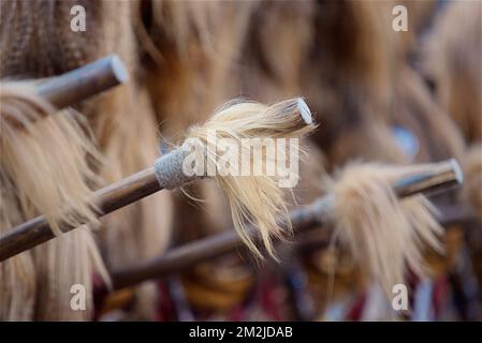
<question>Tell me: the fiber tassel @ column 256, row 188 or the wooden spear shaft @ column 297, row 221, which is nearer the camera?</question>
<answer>It's the fiber tassel.</answer>
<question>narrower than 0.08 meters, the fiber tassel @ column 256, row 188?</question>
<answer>nope</answer>
